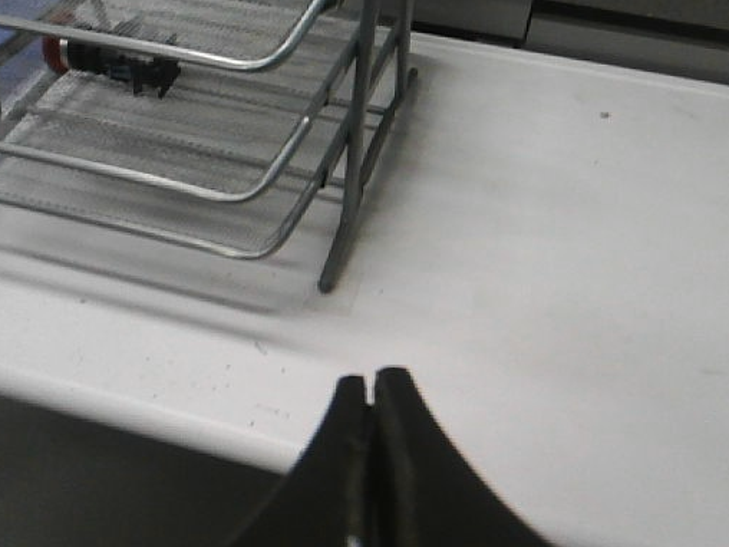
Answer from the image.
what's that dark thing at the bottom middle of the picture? it's the robot's own gripper, with its fingers pointing forward.
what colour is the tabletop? the tabletop is white.
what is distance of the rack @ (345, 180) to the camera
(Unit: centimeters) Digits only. 46.9
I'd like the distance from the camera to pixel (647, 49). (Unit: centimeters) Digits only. 65.1
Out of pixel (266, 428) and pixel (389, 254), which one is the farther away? pixel (389, 254)
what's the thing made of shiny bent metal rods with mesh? a wire mesh rack
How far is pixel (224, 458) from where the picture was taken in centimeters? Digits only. 38.7
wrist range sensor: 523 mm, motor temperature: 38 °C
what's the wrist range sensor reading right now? the wrist range sensor reads 523 mm.
